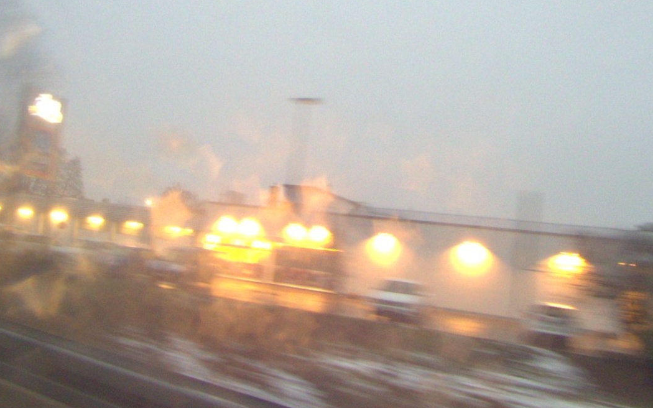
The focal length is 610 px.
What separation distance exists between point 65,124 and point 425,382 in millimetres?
23671

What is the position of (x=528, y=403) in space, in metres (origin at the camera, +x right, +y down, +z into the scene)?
(4.77, 4.53, 14.17)

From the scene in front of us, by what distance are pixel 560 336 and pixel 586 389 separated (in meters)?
4.52

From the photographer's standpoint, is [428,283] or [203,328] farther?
[428,283]

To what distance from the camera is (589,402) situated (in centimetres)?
1513

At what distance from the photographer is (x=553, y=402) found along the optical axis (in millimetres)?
14595

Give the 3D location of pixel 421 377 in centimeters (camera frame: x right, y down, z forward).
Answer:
(243, 430, 1546)

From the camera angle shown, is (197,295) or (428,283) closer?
(197,295)

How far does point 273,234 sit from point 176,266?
12.1 m

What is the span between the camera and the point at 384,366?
16253mm

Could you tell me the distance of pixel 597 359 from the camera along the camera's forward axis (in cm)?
2028

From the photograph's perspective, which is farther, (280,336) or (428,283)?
(428,283)

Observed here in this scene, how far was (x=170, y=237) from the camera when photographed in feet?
190

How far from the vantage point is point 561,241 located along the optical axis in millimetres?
31528

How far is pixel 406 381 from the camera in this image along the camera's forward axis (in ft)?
48.6

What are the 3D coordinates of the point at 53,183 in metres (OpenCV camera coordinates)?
(-13.52, -0.94, 30.51)

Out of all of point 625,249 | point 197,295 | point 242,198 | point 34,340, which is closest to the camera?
point 34,340

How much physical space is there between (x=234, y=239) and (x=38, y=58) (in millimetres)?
27893

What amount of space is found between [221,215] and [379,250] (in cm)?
1108

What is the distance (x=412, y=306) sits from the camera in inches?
911

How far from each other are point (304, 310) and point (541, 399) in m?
10.8

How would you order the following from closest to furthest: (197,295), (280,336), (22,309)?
(22,309), (280,336), (197,295)

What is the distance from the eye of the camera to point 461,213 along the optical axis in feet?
111
